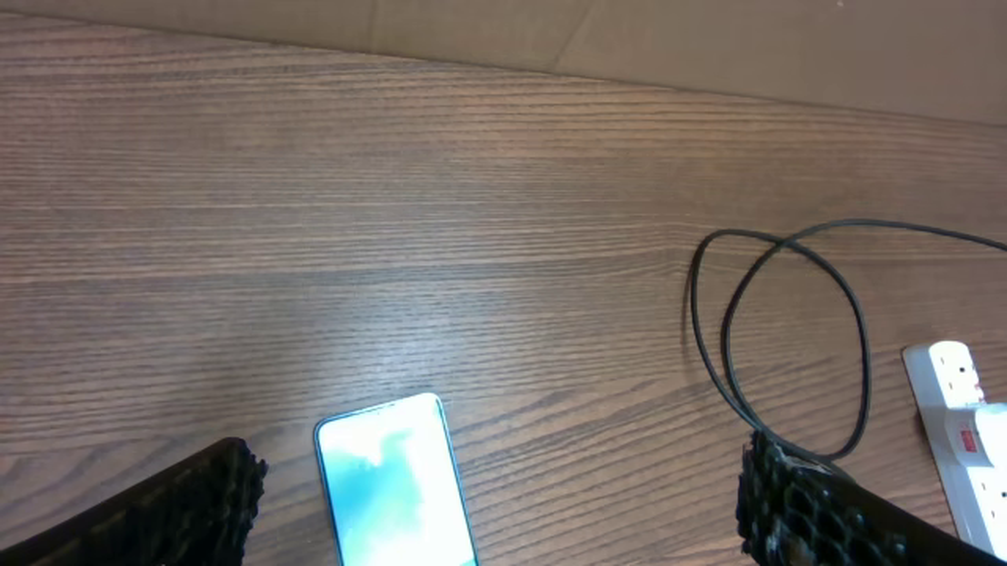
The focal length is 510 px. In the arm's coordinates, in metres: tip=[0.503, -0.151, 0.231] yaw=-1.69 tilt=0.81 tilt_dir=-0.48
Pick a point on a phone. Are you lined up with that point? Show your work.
Phone: at (386, 456)
Where the gripper would land if lowered straight down: (368, 442)
Gap right in the picture ≈ 0.011 m
Gap up in the picture ≈ -0.008 m
Picture right, in the arm's axes = (cos(yaw), sin(yaw)) = (cos(-1.69), sin(-1.69)) = (-0.119, -0.993)
Picture up, in the arm's axes = (-sin(yaw), cos(yaw)) = (0.993, -0.119)
Move = gap right × picture right + gap up × picture up = 0.011 × (-0.119, -0.993) + (-0.008) × (0.993, -0.119) = (-0.009, -0.010) m
New position = tip + move = (0.503, -0.151) + (-0.009, -0.010) = (0.494, -0.161) m
Length of the move = √((-0.009)² + (-0.010)²) = 0.013 m
Lined up (within 0.02 m)? 0.013 < 0.02, so yes
